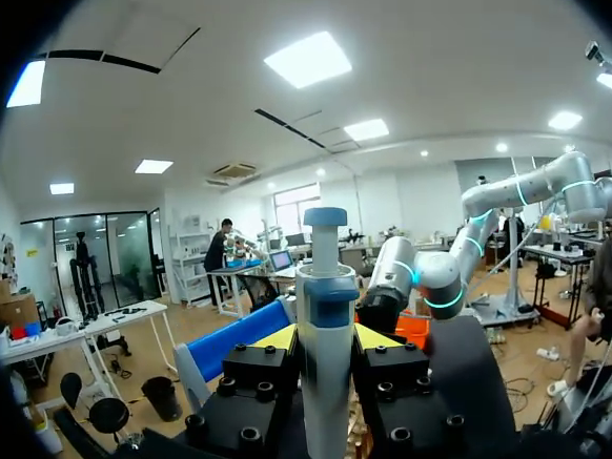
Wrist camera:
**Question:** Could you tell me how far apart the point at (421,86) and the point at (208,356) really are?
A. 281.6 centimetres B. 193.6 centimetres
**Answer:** A. 281.6 centimetres

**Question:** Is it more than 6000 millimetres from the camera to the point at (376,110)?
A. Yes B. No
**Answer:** B. No

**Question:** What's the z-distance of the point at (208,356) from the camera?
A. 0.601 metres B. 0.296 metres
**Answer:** B. 0.296 metres

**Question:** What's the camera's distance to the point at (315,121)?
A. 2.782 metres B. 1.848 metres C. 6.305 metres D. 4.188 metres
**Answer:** A. 2.782 metres

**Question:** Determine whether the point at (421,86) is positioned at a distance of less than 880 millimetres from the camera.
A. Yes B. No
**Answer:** B. No

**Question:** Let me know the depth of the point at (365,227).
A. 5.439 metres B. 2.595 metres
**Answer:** A. 5.439 metres

